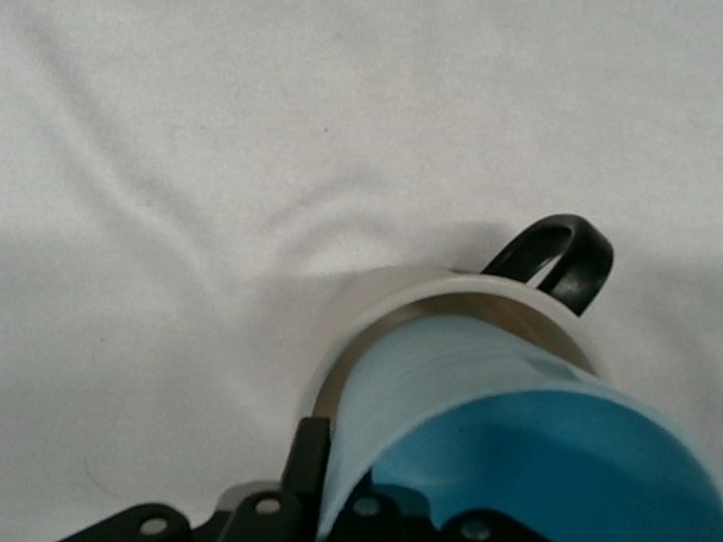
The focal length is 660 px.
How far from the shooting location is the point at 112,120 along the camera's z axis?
0.24 m

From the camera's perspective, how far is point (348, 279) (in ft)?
0.85

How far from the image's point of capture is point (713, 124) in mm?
268

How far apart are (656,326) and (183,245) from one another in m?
0.20

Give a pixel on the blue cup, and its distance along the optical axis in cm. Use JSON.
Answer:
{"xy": [539, 476], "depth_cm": 17.6}

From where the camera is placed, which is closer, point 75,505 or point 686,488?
point 686,488

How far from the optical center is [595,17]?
259mm

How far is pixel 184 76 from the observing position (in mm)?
245

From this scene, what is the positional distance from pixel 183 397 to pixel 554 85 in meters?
0.19

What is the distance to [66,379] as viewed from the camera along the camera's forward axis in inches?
9.86

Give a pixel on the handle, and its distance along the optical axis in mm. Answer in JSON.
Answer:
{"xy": [559, 262], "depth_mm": 203}

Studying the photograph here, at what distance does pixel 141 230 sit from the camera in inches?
9.78

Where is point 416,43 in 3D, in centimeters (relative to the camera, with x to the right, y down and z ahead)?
(2.2, -9.0, 25.3)

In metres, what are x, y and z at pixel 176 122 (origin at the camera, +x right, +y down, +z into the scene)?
(-0.070, -0.056, 0.246)

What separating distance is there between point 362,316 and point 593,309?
11.5 cm

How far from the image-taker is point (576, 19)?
258 mm

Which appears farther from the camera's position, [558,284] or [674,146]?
[674,146]

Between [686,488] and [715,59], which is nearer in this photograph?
[686,488]

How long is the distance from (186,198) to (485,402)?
0.14 meters
